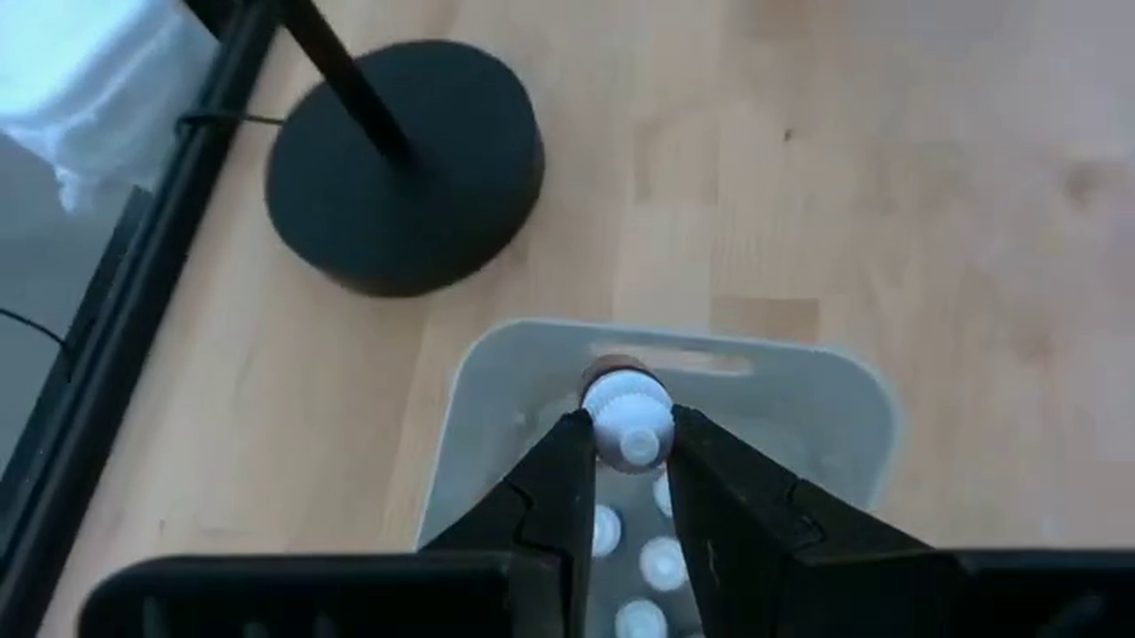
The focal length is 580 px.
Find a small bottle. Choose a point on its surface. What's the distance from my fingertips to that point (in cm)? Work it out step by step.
Where the fingertips would meet: pixel (625, 425), depth ≈ 11.0 cm
Small bottle: pixel (609, 525), depth ≈ 23.0 cm
Ahead = object depth - fingertip depth = 23.0 - 11.0 = 12.0 cm
Right of the fingertips ≈ 0.5 cm
Down from the fingertips ≈ 6.1 cm
Distance = √(ahead² + right² + down²) = √(12.0² + 0.5² + 6.1²) = 13.5 cm
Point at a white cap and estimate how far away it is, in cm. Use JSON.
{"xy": [660, 559], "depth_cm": 21.8}
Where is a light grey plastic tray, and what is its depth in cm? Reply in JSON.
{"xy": [802, 401], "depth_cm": 20.8}
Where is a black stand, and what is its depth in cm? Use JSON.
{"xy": [408, 169], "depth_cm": 28.8}
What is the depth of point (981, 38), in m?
0.291
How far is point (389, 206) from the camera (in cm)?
28.3
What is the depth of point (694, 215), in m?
0.284
